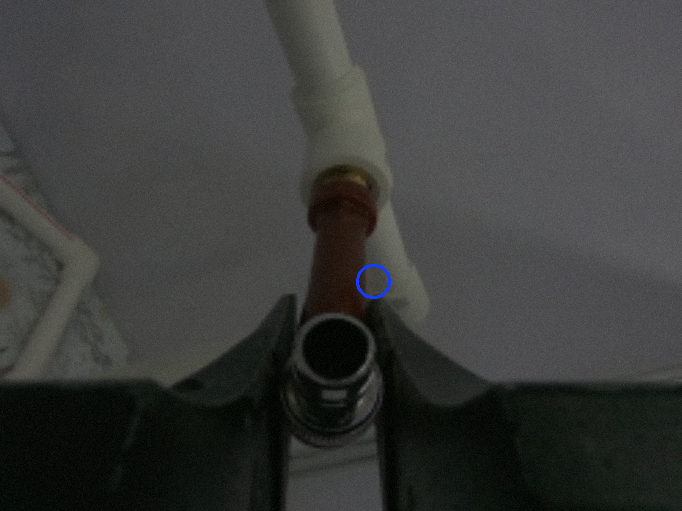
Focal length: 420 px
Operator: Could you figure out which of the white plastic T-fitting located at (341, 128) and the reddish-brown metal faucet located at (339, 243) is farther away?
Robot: the white plastic T-fitting
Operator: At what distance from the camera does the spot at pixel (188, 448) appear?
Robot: 4.4cm
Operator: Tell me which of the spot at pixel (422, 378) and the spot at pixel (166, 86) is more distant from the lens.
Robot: the spot at pixel (166, 86)
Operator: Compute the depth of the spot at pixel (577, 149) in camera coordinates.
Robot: 46.3cm
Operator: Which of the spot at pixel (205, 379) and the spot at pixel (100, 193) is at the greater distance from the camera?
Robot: the spot at pixel (100, 193)
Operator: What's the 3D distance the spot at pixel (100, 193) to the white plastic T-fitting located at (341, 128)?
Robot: 43.4cm
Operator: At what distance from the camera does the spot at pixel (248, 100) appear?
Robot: 45.7cm
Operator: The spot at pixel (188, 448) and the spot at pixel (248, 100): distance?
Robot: 46.4cm
